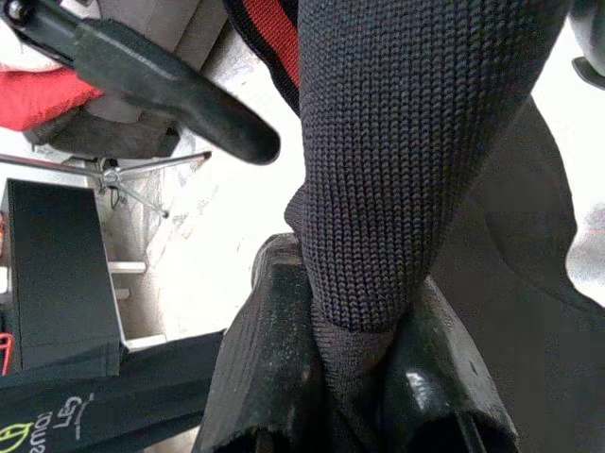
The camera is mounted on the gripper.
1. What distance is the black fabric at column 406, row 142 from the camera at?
52 millimeters
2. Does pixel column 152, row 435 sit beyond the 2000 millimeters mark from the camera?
nope
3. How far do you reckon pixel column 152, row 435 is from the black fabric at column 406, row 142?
1161 millimeters
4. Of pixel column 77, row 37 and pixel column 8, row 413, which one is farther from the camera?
pixel column 8, row 413
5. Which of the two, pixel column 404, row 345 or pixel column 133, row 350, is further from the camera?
pixel column 133, row 350
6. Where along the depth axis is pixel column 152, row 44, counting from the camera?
127 millimeters
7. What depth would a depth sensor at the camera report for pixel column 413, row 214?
53 millimeters
